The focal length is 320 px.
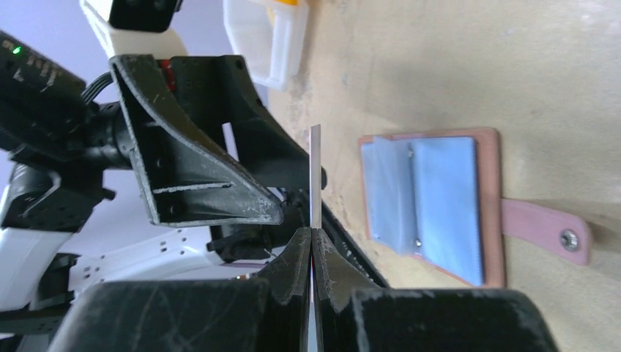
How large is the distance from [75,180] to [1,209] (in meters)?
0.071

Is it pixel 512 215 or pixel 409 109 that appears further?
pixel 409 109

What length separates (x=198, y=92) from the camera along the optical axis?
0.727 feet

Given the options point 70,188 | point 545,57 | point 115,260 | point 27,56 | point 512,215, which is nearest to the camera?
point 545,57

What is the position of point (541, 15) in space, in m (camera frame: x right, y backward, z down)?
(0.106, -0.147, -0.077)

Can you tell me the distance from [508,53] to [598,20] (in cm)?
3.9

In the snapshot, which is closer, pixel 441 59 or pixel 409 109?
pixel 441 59

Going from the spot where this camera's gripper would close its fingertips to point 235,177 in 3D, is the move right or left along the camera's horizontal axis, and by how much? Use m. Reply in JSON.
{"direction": "left", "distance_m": 0.043}

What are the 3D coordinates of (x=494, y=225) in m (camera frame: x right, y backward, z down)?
(0.105, -0.187, 0.027)

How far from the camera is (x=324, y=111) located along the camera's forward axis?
400 millimetres

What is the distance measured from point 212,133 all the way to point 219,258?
0.258 metres

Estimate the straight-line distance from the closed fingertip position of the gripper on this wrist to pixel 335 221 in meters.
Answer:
0.284

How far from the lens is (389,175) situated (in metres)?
0.272

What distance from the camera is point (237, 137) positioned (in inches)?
9.53

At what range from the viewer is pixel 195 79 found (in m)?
0.220

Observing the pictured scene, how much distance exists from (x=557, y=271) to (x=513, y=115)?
0.083m

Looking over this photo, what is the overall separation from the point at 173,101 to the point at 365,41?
185mm

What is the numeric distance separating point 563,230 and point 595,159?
0.034m

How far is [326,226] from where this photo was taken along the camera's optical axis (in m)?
0.454

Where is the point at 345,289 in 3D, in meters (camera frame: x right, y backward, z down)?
(0.007, -0.075, 0.026)

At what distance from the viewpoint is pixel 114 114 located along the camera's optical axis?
224mm

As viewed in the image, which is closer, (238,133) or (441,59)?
(441,59)

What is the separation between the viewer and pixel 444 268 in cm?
23.1

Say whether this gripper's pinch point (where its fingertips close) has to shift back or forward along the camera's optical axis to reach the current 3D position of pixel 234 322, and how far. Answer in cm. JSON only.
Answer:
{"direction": "back", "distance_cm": 11.8}

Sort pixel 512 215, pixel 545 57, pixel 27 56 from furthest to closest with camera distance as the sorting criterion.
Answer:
1. pixel 27 56
2. pixel 512 215
3. pixel 545 57

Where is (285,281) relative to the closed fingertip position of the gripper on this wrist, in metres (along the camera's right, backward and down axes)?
(-0.006, 0.068, -0.001)

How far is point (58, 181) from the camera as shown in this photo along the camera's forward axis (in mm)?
249
